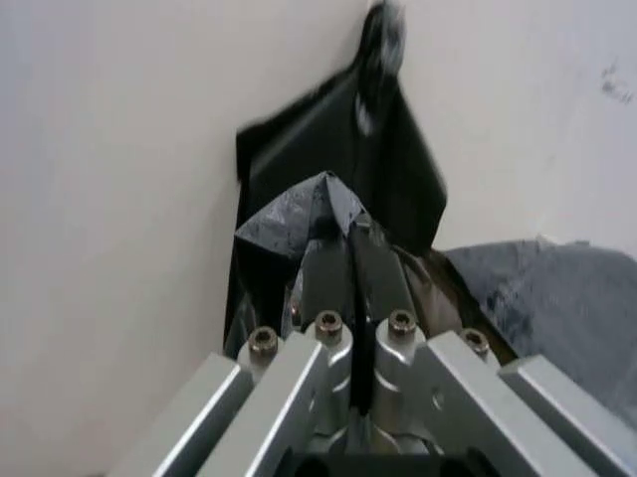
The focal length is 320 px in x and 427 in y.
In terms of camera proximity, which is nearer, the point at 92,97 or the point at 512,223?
the point at 92,97

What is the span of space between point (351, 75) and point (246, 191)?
17.0 cm

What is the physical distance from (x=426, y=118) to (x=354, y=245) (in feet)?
1.368

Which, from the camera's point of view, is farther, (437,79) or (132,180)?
(437,79)

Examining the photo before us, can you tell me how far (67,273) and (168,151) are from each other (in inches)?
6.23

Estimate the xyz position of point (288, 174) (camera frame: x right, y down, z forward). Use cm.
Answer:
(-3.5, -6.0, 39.1)

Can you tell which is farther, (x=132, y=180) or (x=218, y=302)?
(x=218, y=302)

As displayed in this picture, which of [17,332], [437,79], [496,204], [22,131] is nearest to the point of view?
[22,131]

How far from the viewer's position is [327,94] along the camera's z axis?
393mm

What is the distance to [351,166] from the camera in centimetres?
42.5

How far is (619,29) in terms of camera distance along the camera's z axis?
59.2cm

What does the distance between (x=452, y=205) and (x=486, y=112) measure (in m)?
0.126

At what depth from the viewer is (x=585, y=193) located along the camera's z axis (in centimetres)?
73.9

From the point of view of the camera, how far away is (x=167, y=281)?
41.7 centimetres

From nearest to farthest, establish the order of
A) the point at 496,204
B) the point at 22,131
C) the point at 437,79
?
the point at 22,131 < the point at 437,79 < the point at 496,204

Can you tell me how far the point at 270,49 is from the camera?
369 millimetres

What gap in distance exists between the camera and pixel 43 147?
317 millimetres

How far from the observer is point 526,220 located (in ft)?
2.236

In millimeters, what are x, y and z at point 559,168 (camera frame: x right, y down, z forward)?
(507, -113, 667)

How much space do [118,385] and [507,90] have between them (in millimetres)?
689

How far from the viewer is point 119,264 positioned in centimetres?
38.6

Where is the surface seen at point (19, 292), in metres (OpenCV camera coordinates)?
(-0.331, 0.043, 0.354)

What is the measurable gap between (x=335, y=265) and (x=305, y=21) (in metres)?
0.324
